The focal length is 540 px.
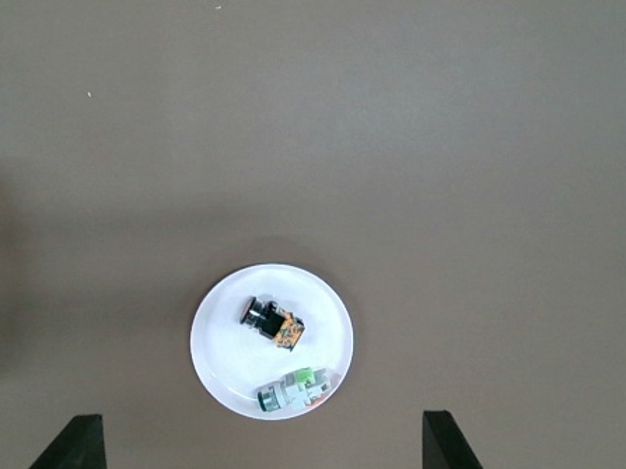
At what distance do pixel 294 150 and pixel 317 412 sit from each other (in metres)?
0.311

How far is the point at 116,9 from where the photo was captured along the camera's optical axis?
56.6 centimetres

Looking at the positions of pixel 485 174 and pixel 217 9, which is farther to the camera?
pixel 485 174

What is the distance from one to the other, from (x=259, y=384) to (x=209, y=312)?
10.4cm

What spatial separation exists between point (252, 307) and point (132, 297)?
0.140m

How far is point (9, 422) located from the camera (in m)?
0.628

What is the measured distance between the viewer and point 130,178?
0.595 m

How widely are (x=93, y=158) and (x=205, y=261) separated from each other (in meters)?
0.167

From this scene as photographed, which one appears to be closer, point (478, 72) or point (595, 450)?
point (478, 72)

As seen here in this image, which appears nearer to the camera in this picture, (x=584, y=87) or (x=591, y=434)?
(x=584, y=87)

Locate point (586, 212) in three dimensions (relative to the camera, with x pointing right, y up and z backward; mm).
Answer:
(317, 26, -636)

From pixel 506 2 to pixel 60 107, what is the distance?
0.501 meters

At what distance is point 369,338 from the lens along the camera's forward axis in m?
0.641

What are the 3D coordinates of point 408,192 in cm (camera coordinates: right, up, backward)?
(10.8, 4.8, -61.8)

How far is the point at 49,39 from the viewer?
1.858 ft

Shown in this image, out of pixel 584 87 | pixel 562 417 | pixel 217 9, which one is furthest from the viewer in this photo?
pixel 562 417

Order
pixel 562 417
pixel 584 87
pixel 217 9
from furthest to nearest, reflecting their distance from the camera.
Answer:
pixel 562 417
pixel 584 87
pixel 217 9

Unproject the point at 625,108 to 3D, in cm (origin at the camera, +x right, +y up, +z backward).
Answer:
(35.5, 14.4, -62.0)

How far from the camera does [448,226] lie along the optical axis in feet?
2.057

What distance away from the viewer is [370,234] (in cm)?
62.3

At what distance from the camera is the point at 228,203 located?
1.990 feet

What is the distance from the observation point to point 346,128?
0.602 m

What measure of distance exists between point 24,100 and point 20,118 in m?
0.020
